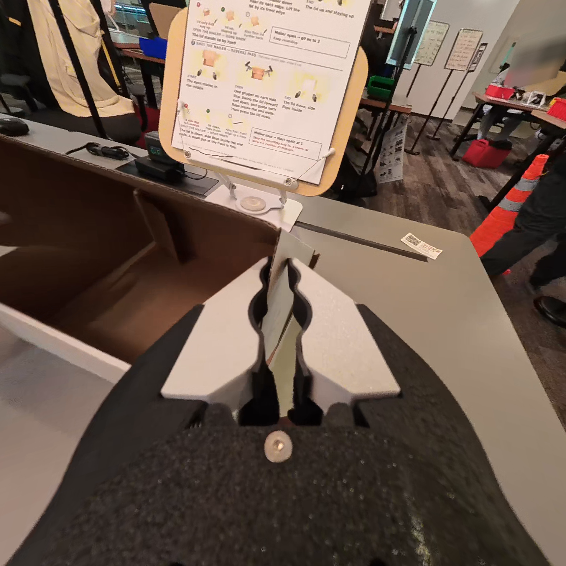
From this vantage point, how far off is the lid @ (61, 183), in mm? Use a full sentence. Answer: The depth of the lid @ (61, 183) is 239 millimetres.
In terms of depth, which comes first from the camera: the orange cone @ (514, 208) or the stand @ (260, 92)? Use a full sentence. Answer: Of the orange cone @ (514, 208) and the stand @ (260, 92), the camera is closer to the stand.
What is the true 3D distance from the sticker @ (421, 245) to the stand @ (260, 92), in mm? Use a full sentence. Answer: The direct distance between the sticker @ (421, 245) and the stand @ (260, 92) works out to 474 millimetres.
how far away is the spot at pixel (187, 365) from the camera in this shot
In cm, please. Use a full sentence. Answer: The spot at pixel (187, 365) appears at a camera distance of 7.1 centimetres.
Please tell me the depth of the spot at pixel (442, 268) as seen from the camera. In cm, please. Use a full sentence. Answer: The estimated depth of the spot at pixel (442, 268) from the camera is 52.5 centimetres.
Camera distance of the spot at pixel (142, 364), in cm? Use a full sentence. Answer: The z-distance from the camera to the spot at pixel (142, 364) is 7.1 centimetres.
